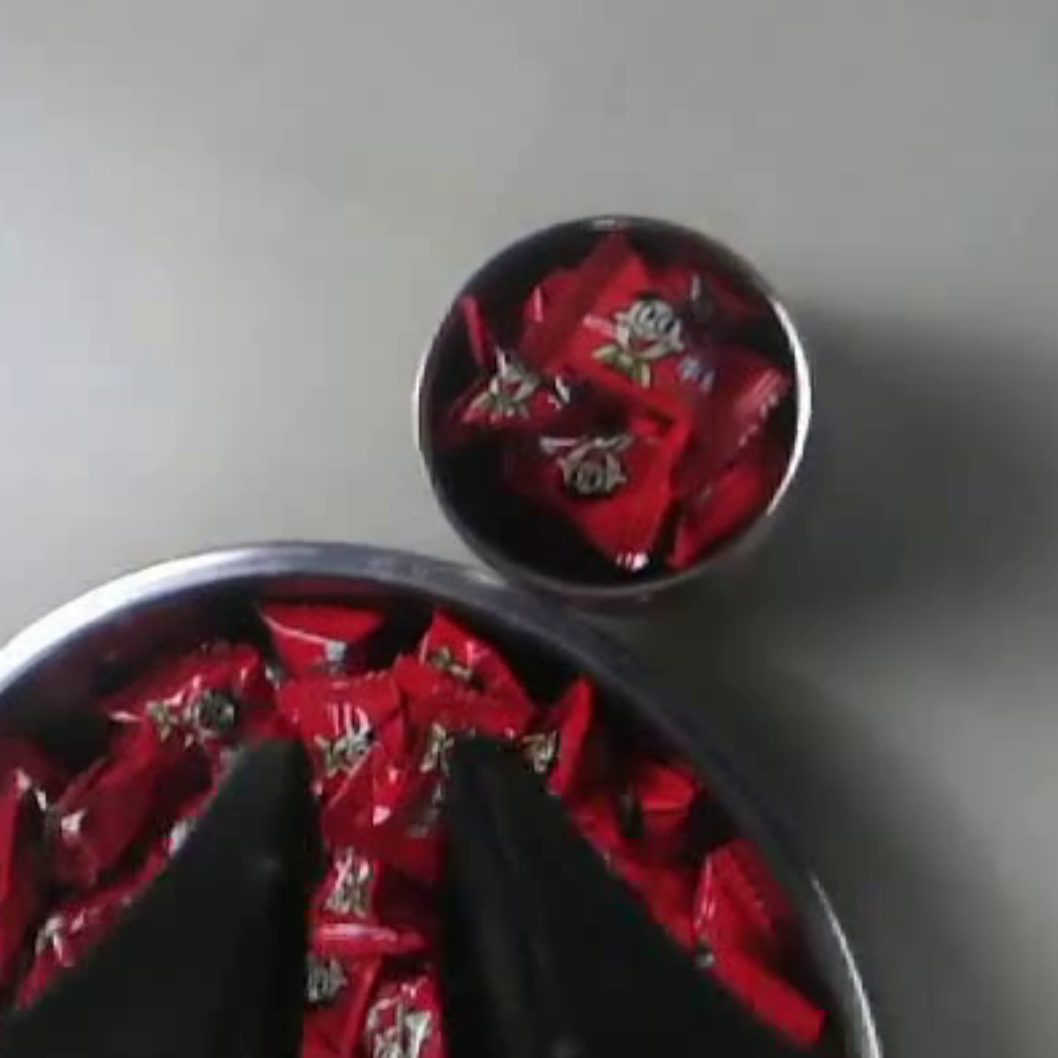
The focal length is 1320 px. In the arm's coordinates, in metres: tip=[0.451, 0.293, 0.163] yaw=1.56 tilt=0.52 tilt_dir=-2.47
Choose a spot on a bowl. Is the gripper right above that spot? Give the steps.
Bowl: at (511, 535)
Where the gripper would land: (622, 678)
Offset right in the image ~ -0.014 m
Offset up in the image ~ 0.027 m
Image right, in the arm's axes = (cos(yaw), sin(yaw)) = (cos(1.56), sin(1.56)) = (0.011, 1.000)
Image up, in the arm's axes = (-sin(yaw), cos(yaw)) = (-1.000, 0.011)
Move = offset right * image right + offset up * image up = -0.014 * (0.011, 1.000) + 0.027 * (-1.000, 0.011) = (-0.027, -0.014) m
Target = tip + move = (0.451, 0.293) + (-0.027, -0.014) = (0.424, 0.279) m
Distance to move = sqrt((-0.027)**2 + (-0.014)**2) = 0.030 m
Lined up (within 0.02 m)? 0.030 >= 0.02, so no
